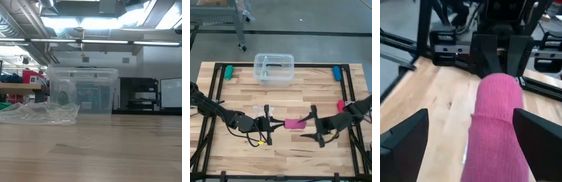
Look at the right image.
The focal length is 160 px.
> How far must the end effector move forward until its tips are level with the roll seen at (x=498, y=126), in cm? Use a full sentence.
Looking down the gripper's axis, the fingertips are behind the roll seen at (x=498, y=126) by 0.7 cm.
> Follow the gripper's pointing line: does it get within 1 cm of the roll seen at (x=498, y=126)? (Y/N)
N
